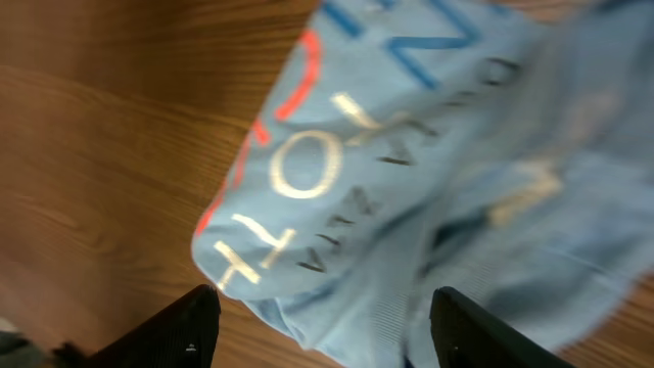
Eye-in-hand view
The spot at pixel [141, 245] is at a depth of 0.341 m.
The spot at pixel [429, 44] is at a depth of 0.149 m.
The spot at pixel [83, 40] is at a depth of 0.317 m.
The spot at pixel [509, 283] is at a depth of 0.155 m.
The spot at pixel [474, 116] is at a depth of 0.132 m.
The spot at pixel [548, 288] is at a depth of 0.151 m.
